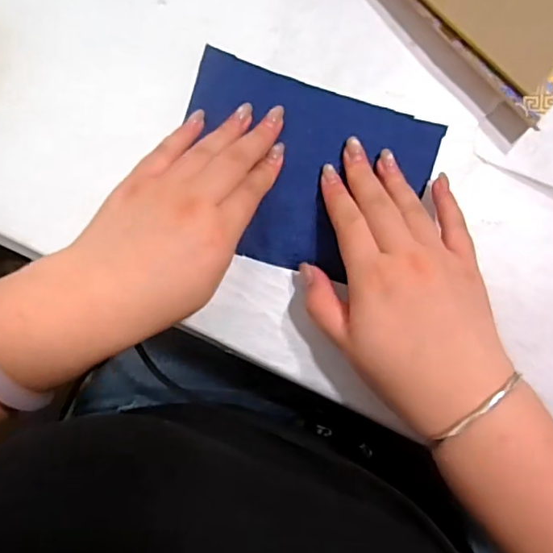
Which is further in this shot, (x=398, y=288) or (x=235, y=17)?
(x=235, y=17)

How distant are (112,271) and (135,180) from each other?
2.50 inches

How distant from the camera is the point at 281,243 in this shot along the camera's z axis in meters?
0.37

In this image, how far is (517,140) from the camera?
376 mm

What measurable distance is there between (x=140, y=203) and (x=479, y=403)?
0.22m

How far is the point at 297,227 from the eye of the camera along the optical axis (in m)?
0.37

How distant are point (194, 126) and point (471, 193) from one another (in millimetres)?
198

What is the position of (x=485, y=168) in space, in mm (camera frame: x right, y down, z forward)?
(146, -75, 378)

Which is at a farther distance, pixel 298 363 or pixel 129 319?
pixel 298 363

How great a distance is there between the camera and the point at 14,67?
1.196ft

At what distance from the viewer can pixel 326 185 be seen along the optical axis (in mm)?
365

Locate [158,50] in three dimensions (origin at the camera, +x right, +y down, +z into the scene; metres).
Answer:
(-0.082, -0.156, 0.370)

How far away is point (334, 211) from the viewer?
0.35 meters

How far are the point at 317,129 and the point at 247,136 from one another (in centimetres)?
5.3

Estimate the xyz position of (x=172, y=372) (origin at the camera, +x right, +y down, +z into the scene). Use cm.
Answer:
(-10.3, 9.4, 52.1)

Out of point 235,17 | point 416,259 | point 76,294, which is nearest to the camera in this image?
point 76,294

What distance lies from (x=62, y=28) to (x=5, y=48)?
4.1 centimetres

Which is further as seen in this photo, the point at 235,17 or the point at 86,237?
the point at 235,17

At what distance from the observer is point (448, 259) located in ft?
1.06

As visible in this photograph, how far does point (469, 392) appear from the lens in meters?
0.29

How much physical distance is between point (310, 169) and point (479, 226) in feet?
0.41

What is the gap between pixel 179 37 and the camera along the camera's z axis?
370mm

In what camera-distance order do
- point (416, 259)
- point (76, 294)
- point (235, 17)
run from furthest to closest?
point (235, 17) → point (416, 259) → point (76, 294)
